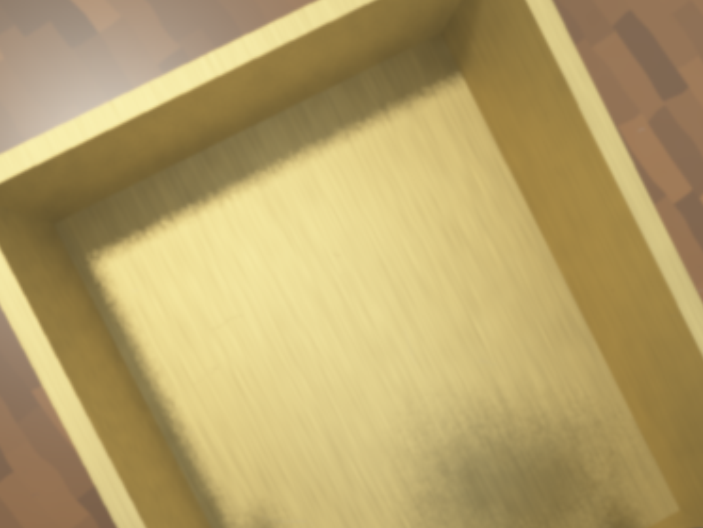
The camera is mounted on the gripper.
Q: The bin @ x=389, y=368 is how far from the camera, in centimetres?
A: 32.7 cm
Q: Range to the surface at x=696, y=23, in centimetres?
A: 34.5 cm
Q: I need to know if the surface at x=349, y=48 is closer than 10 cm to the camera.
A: no
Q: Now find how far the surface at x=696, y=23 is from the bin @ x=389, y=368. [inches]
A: 6.7 in
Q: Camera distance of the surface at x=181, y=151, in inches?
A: 12.2 in
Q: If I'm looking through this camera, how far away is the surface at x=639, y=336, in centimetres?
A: 28.8 cm
